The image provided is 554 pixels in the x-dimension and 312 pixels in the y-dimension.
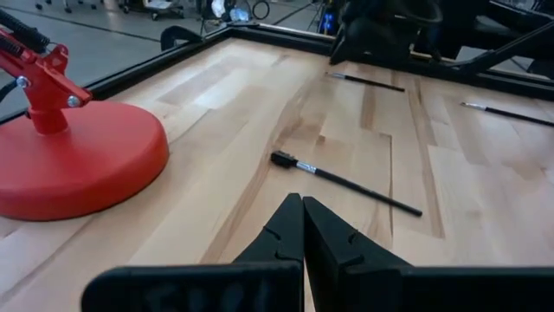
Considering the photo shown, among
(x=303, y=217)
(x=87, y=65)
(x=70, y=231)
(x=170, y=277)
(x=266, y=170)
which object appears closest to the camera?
(x=170, y=277)

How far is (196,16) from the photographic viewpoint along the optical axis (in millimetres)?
3789

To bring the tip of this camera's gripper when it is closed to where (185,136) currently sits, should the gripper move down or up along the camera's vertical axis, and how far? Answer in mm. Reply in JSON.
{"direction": "up", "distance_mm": 43}

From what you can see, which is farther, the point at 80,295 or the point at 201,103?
the point at 201,103

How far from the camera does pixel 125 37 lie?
119.60 inches

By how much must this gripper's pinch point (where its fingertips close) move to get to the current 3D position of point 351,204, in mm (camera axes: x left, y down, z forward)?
(-55, 22, 143)

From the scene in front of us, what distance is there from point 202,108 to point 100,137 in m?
0.138

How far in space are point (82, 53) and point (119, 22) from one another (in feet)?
3.751

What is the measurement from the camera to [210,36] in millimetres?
562

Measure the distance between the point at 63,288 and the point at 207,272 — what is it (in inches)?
7.55

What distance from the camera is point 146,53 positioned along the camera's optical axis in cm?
273.2

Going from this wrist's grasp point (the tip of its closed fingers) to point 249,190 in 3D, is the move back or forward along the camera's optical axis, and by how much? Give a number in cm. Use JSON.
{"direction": "forward", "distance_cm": 14.4}

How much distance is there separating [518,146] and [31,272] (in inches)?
20.52

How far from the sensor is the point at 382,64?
0.577 meters

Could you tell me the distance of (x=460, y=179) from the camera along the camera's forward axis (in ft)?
0.981

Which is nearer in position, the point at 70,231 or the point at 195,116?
the point at 70,231

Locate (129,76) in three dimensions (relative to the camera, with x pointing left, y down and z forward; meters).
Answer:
(0.208, -0.113, 0.385)

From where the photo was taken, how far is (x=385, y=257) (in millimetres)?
62

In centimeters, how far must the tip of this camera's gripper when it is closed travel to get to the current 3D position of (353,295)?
5.6

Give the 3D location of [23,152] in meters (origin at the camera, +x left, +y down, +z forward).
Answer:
(0.203, -0.004, 0.220)

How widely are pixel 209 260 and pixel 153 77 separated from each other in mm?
331

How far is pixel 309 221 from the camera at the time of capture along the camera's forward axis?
0.277 feet

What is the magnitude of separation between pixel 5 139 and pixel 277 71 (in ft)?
1.227

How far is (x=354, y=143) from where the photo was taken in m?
0.336

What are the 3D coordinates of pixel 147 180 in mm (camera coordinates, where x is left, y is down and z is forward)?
(114, 19, 242)

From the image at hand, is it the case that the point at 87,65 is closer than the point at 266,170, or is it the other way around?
the point at 266,170

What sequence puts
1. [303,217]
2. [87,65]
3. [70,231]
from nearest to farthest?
[303,217] < [70,231] < [87,65]
